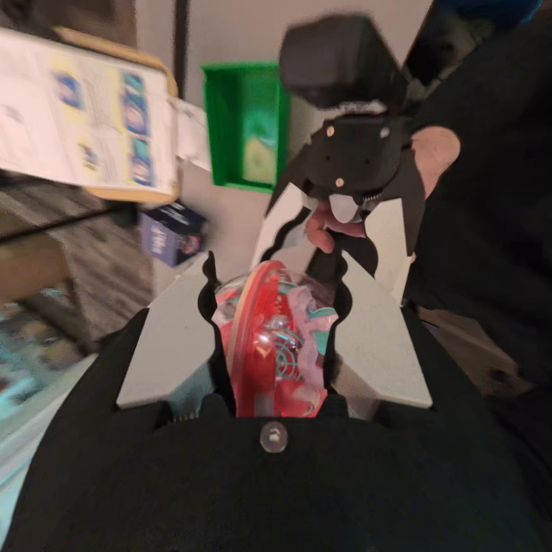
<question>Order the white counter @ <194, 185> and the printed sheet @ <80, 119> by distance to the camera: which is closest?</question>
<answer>printed sheet</answer>
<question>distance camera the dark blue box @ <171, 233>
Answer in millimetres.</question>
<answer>797</answer>
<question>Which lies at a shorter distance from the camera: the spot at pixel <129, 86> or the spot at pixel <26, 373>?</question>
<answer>spot at pixel <129, 86></answer>
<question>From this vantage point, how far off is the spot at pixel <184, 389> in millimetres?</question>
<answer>63</answer>
